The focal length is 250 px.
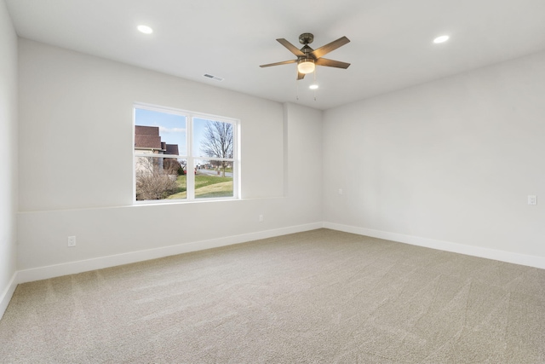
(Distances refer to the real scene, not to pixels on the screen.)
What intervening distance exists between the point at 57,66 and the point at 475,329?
16.8ft

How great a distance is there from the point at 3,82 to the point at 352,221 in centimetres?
560

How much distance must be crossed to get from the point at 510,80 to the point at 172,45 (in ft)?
15.1

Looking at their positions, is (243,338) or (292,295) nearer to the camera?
(243,338)

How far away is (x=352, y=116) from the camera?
5523 millimetres

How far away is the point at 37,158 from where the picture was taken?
9.97 feet

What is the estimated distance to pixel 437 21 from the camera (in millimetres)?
2676

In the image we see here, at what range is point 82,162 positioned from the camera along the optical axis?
330cm

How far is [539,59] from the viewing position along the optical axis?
3.33 m

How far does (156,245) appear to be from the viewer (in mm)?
3795

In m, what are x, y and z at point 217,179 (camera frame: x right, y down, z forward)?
(-1.03, -0.05, 4.76)

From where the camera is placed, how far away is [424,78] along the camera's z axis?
164 inches

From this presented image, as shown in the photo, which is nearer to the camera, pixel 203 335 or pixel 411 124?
pixel 203 335

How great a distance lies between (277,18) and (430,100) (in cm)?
317

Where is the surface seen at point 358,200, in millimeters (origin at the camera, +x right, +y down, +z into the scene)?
(1836, 402, 5441)

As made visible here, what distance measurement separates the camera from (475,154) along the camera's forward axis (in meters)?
3.86

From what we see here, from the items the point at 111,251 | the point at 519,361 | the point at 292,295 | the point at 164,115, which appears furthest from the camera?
the point at 164,115

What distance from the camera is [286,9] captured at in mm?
2484

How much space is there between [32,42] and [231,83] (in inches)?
99.9

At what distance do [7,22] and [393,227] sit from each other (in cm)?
595

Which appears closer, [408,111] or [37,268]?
[37,268]

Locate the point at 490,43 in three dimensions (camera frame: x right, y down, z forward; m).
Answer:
(2.69, -1.70, 3.12)

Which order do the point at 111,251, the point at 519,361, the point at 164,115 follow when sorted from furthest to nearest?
1. the point at 164,115
2. the point at 111,251
3. the point at 519,361
